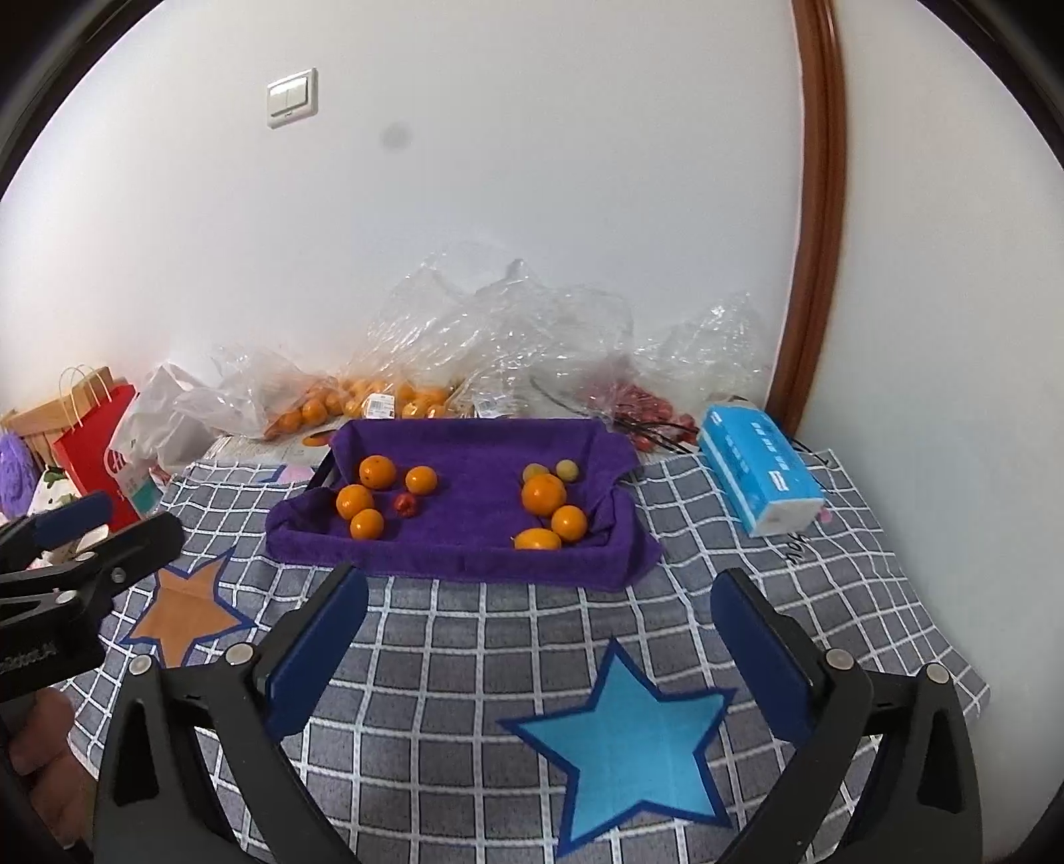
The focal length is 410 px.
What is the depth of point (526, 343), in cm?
47.5
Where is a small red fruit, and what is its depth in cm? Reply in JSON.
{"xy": [404, 505], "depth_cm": 39.7}
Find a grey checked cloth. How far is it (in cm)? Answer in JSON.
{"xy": [404, 754], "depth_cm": 21.0}
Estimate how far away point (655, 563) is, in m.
0.350
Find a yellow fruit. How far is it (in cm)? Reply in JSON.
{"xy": [533, 538], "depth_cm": 35.1}
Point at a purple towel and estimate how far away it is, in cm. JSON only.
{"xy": [622, 553], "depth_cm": 33.0}
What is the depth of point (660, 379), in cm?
55.6
